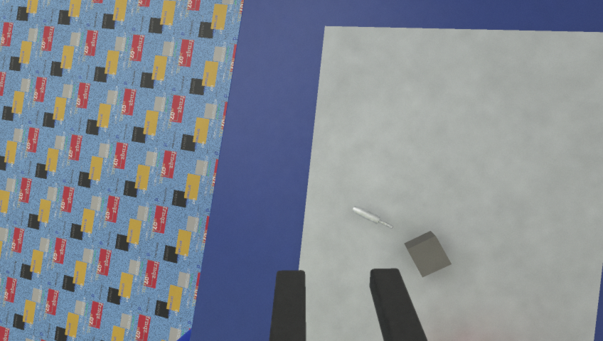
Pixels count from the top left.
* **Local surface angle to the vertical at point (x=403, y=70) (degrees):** 90
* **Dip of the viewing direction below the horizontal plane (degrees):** 78
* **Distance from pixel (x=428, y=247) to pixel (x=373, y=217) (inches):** 3
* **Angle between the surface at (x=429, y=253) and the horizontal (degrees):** 0
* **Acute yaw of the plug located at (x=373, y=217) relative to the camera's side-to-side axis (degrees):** 25
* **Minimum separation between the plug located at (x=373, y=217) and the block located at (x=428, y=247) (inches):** 1
